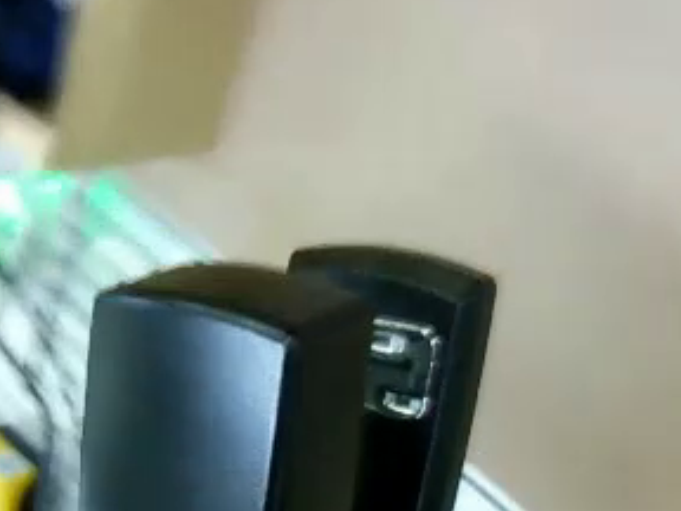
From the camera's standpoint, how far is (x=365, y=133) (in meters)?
0.310

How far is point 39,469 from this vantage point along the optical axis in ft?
2.367

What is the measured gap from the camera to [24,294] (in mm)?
666

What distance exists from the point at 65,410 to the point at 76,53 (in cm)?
47.4

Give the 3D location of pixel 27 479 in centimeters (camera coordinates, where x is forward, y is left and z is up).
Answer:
(70.7, 27.4, -19.5)

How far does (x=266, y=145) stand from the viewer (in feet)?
1.104

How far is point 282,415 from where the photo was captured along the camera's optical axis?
8.4 centimetres

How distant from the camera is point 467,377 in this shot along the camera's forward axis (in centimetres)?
13.1

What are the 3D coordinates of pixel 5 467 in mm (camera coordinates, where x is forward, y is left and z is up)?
(704, 293, -184)

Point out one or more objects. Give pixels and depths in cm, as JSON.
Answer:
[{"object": "box", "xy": [166, 36], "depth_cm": 29.3}, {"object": "black stapler", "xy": [263, 509], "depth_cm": 8.5}]

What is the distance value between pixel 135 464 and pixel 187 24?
23.6cm

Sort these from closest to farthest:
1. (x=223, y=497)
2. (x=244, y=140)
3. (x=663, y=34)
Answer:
(x=223, y=497) < (x=663, y=34) < (x=244, y=140)

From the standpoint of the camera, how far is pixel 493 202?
28.6cm

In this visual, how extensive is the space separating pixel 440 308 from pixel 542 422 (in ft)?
0.590

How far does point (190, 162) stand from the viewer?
1.187 ft

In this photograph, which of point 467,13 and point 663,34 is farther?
point 467,13

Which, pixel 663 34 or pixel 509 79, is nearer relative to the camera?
pixel 663 34

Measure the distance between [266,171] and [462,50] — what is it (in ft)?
0.319
